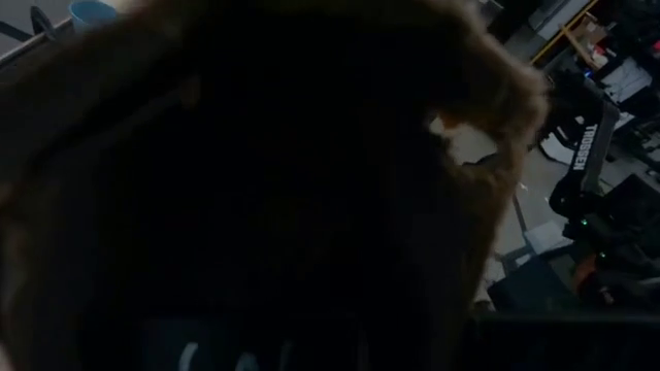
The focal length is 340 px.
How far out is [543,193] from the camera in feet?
11.359

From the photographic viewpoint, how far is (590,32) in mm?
4152

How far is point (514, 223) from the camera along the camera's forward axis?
9.556 ft

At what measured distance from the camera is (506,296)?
1.314m

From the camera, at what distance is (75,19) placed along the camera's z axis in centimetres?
59.1

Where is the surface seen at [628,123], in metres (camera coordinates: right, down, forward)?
(3.475, -0.770, 3.872)

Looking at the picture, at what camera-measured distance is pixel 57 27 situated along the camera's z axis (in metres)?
0.648

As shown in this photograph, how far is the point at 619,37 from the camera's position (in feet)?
12.270

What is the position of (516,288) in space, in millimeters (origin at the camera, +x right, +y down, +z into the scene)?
(743, 401, 1339)

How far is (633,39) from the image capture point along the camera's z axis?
364.2cm

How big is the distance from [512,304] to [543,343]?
149.0 cm

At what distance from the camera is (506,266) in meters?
1.572

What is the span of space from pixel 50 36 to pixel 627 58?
16.451ft

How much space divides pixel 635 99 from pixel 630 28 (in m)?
0.795

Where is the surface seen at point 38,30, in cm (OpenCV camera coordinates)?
(-56.1, -30.3, 63.3)
